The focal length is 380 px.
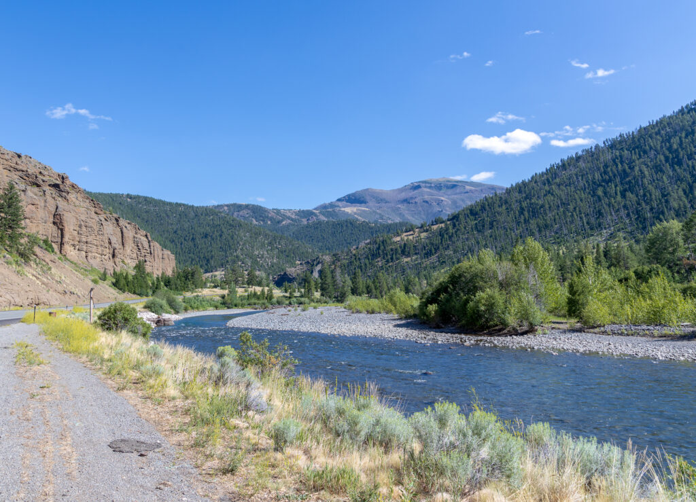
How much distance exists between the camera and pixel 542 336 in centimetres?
2906

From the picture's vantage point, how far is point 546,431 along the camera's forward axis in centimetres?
704

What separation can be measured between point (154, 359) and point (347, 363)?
1114 centimetres

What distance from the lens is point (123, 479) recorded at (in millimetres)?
4672

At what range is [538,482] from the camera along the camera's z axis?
5270 millimetres

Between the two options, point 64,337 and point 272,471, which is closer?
point 272,471

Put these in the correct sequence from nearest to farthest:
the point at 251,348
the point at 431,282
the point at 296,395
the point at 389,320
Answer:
the point at 296,395, the point at 251,348, the point at 389,320, the point at 431,282

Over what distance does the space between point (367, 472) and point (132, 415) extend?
15.8ft

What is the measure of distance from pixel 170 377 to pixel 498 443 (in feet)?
27.7

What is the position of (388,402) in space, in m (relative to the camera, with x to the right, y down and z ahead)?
(1.34, 5.02, 12.63)

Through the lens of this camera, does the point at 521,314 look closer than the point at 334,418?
No

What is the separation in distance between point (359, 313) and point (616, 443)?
179ft

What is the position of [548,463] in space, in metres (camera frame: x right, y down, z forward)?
(3.00, 3.17, 5.69)

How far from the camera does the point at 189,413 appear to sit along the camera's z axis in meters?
7.76

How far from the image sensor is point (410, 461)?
5957mm

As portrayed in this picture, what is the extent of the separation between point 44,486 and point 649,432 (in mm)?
13298

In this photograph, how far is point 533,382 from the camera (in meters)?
16.1

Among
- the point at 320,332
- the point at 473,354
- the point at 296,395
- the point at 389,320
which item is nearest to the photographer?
the point at 296,395

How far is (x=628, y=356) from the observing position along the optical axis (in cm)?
2131

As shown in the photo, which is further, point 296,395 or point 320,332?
point 320,332

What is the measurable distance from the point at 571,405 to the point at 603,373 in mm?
6081

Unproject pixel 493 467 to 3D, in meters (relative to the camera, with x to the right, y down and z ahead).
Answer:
(2.12, 3.16, 5.58)

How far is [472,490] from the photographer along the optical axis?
5.23 metres
